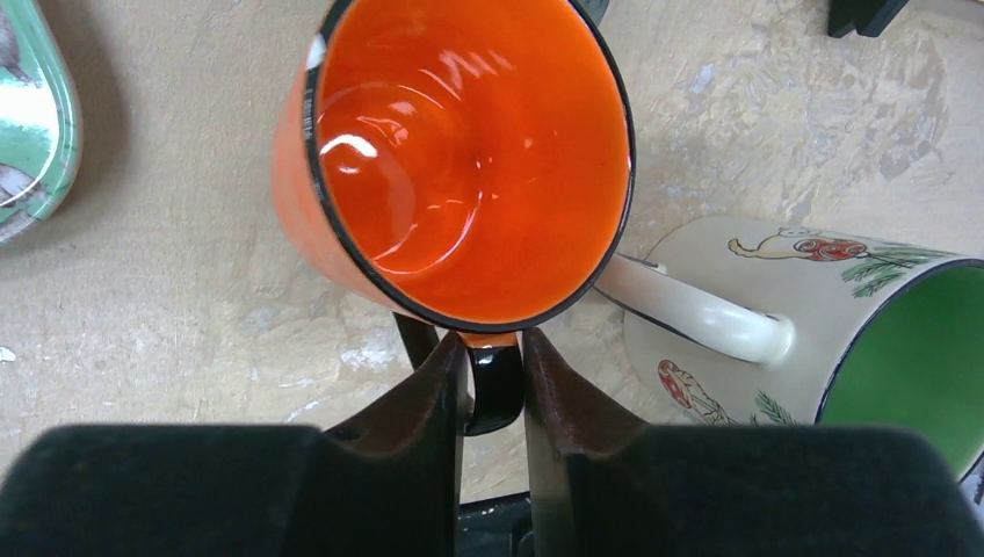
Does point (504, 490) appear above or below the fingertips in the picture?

In the picture, point (504, 490) is below the fingertips.

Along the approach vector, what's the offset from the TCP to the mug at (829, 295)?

It's 17 millimeters.

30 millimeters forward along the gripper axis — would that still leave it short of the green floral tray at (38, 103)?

Yes

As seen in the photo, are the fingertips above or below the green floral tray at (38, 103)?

The fingertips appear below the green floral tray at (38, 103) in the photo.

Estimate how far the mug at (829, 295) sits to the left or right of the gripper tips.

Something like 107 millimeters to the right.

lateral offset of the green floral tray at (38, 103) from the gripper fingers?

It's 143 millimeters to the left.

